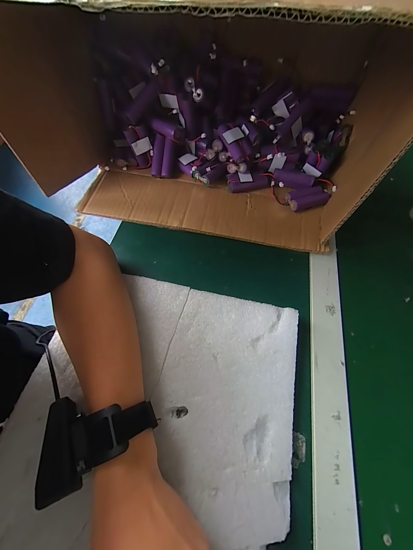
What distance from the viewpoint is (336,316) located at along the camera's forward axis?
29.5 cm

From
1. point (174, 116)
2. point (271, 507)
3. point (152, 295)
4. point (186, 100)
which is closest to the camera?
point (271, 507)

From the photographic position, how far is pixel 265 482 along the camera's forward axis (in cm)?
20.5

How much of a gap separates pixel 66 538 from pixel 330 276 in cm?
39.5

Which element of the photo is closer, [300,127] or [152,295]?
[152,295]

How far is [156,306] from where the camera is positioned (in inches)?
10.94

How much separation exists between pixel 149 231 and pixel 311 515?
0.37m

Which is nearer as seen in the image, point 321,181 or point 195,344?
point 195,344

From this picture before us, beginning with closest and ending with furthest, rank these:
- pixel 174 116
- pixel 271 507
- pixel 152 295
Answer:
pixel 271 507
pixel 152 295
pixel 174 116

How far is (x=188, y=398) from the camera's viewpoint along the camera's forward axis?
0.774 feet

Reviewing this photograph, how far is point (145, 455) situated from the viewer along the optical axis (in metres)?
0.18

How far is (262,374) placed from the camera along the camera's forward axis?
247mm

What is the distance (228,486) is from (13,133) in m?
0.59

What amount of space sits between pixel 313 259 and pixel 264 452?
9.85 inches

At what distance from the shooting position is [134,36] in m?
0.31

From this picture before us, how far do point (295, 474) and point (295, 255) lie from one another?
26.0 centimetres

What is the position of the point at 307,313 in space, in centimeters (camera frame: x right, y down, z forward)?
(13.4, 5.1, 29.3)

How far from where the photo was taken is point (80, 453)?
18.3 centimetres

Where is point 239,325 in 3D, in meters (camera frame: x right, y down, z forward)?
(0.040, 0.062, 0.270)

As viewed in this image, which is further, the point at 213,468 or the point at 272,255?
the point at 272,255

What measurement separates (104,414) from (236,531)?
15.2cm

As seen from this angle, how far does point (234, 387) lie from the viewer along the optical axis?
242 mm

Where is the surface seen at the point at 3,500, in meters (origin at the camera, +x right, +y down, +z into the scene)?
(-0.175, 0.195, 0.191)
